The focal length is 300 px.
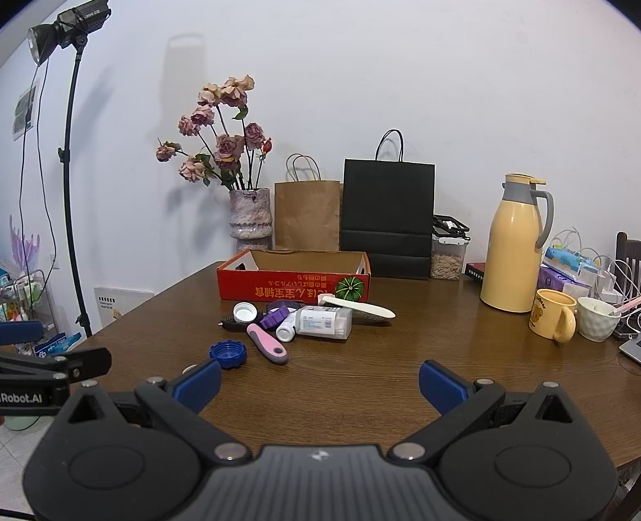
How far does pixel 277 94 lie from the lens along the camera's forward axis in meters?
0.879

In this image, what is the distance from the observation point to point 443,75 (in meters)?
0.777

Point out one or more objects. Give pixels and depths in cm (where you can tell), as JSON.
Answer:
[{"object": "white bowl", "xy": [597, 324]}, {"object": "light stand", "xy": [67, 191]}, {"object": "blue cap", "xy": [227, 354], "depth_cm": 40.2}, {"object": "yellow mug", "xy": [552, 319], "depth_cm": 44.6}, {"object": "yellow flask", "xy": [513, 249], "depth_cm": 56.6}]

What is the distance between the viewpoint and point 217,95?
71.6 centimetres

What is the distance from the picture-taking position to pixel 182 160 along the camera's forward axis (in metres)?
0.980

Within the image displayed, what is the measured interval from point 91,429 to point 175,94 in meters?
1.207

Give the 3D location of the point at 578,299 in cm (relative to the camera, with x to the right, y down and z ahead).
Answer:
(54.9, 6.6, 46.8)

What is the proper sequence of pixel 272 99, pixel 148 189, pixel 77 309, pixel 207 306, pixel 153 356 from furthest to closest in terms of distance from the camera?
pixel 77 309, pixel 148 189, pixel 272 99, pixel 207 306, pixel 153 356

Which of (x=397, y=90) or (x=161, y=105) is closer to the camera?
(x=397, y=90)

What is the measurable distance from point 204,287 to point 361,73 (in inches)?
31.04

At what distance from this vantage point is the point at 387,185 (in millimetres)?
796

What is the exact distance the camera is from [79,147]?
1035 mm

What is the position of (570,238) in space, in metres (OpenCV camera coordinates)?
(0.894, -0.107, 0.813)

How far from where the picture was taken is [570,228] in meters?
0.806

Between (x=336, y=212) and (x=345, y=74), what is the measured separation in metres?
0.457

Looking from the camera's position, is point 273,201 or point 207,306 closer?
point 207,306

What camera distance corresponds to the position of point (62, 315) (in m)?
1.297

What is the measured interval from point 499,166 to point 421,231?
0.373 meters
